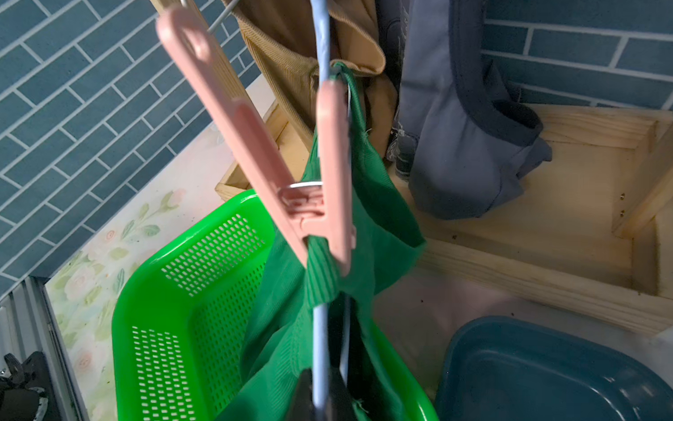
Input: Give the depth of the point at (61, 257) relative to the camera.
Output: 636 millimeters
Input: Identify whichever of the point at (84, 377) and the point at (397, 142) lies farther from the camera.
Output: The point at (84, 377)
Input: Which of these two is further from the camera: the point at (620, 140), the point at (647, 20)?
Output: The point at (620, 140)
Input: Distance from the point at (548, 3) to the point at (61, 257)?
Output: 968 millimeters
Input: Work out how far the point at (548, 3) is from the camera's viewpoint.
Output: 369 millimeters
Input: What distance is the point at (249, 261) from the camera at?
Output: 464 millimeters
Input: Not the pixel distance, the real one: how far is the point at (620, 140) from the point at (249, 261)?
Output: 518 millimeters
